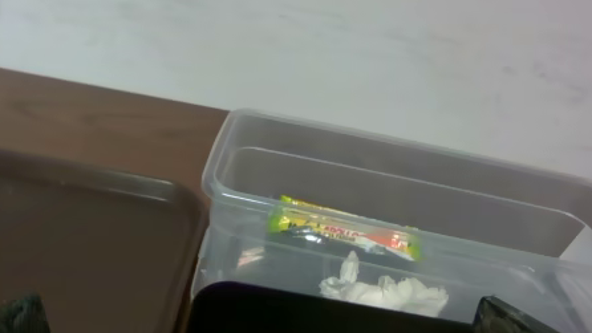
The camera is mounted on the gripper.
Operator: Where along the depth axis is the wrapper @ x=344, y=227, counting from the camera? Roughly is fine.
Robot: Looks like 26 cm.
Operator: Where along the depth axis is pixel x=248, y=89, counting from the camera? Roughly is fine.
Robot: Looks like 60 cm.
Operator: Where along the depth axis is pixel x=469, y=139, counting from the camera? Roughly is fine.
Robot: Looks like 64 cm.
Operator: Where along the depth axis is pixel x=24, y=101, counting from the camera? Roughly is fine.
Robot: Looks like 51 cm.
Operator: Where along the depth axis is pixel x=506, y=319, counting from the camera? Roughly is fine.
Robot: Looks like 8 cm.
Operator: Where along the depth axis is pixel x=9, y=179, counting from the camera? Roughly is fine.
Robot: Looks like 37 cm.
